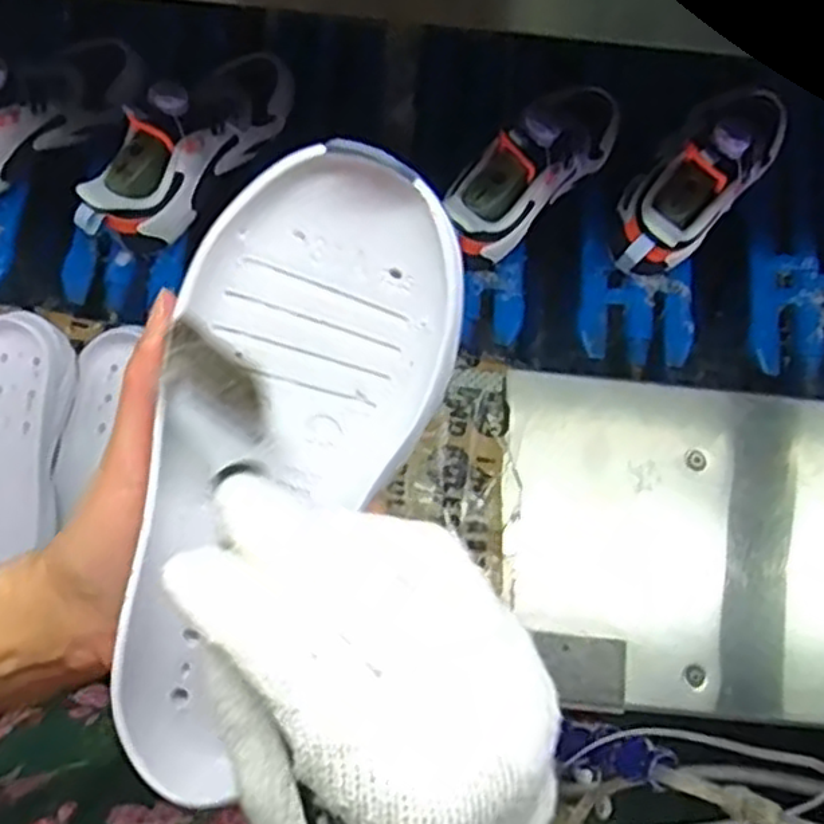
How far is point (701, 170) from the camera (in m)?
0.634
